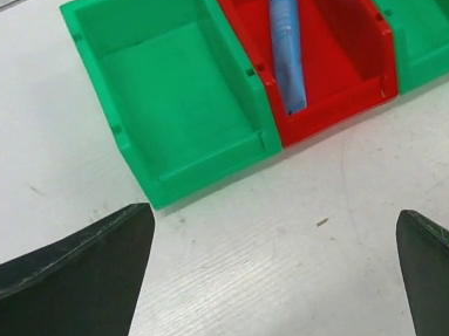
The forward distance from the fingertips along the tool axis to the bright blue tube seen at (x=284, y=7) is 31.7 centimetres.
